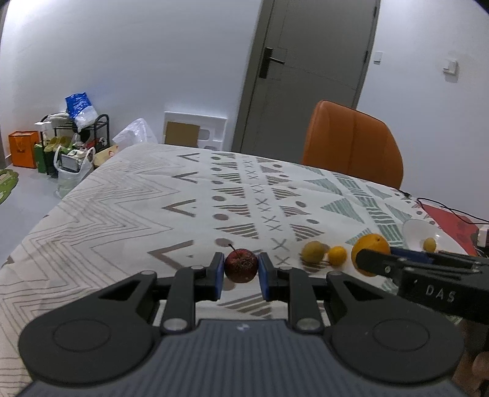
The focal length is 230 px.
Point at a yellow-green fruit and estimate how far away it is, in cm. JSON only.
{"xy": [313, 251], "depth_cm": 23.7}
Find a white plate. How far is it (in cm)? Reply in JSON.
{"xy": [416, 231], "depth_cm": 30.6}
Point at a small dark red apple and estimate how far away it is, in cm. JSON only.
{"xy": [241, 262], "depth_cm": 13.3}
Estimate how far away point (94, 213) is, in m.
0.235
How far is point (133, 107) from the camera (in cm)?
147.1
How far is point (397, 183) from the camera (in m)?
0.754
